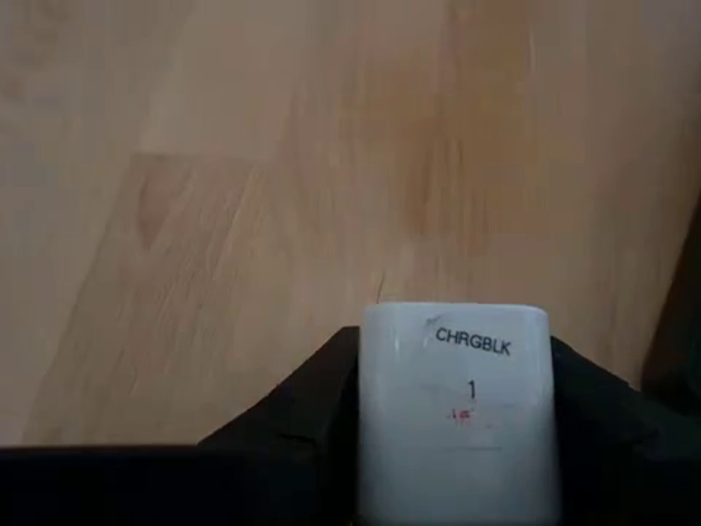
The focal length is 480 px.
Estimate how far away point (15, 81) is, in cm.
13.5
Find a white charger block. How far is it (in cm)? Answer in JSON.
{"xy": [459, 431], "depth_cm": 6.7}
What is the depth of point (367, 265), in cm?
11.1
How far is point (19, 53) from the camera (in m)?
0.139
